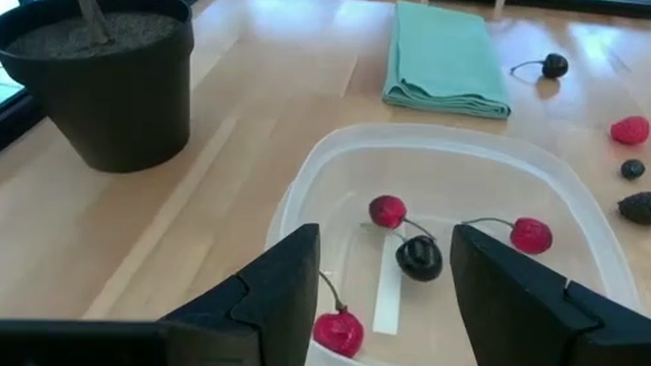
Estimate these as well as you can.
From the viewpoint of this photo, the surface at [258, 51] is 46 cm away.
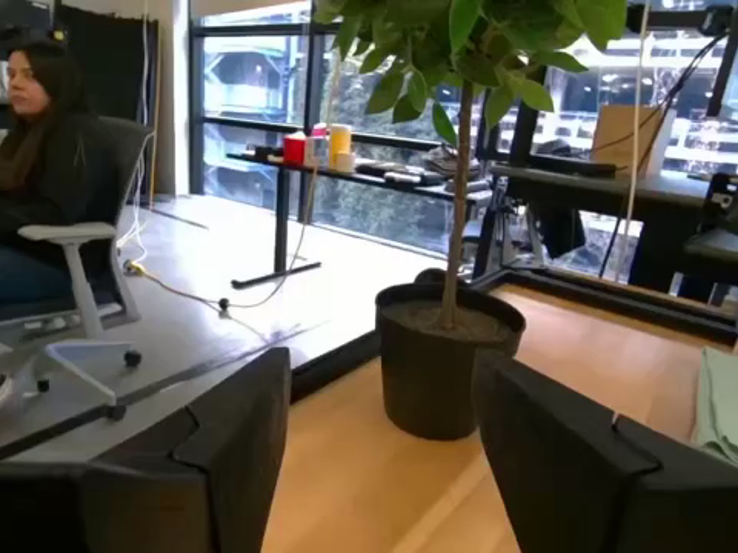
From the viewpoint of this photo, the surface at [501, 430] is 9 cm away.
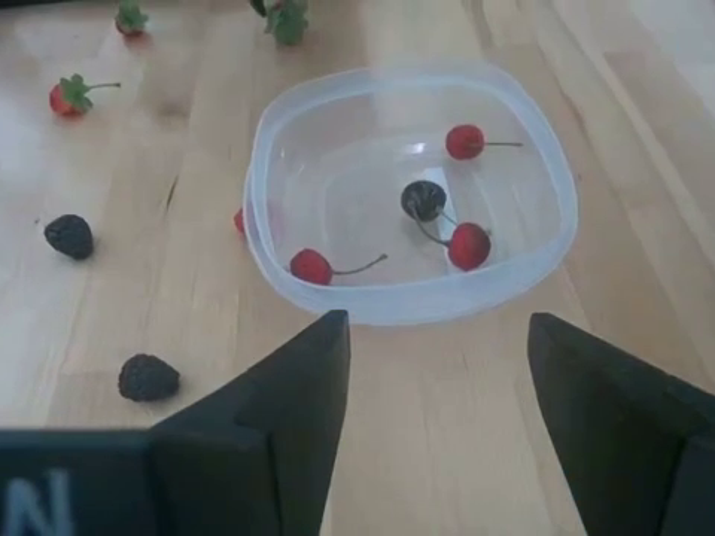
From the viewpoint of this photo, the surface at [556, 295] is 26 cm away.
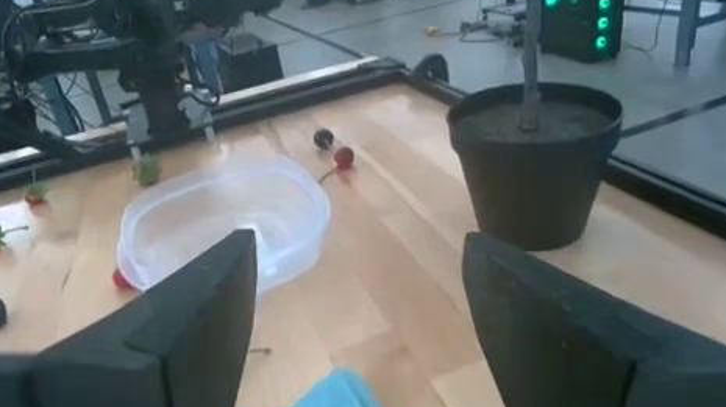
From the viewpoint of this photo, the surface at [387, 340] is 33 cm away.
